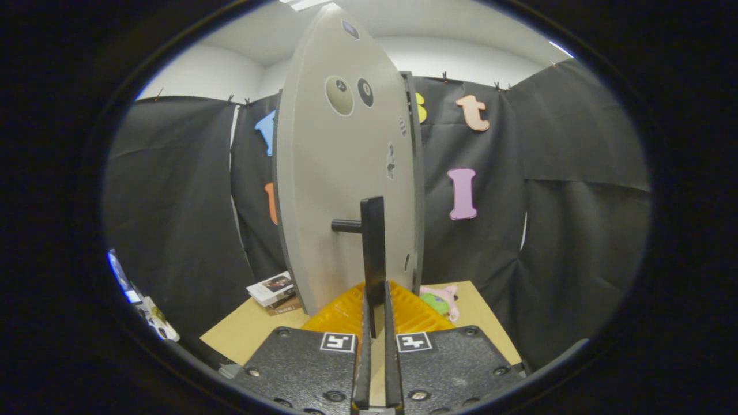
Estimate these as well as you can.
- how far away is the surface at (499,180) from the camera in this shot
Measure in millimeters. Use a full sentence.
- Along the camera's viewing axis, the surface at (499,180) is 877 millimeters out.
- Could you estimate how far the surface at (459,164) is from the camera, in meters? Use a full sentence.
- The camera sees the surface at (459,164) at a depth of 0.897 meters.
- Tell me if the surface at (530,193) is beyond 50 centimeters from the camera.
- yes
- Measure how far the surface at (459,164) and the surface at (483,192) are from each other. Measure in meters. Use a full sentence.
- Going straight from the surface at (459,164) to the surface at (483,192) covers 0.226 meters.
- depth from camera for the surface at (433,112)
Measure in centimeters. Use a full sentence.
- The camera is separated from the surface at (433,112) by 87.2 centimeters.
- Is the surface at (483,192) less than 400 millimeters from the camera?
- no
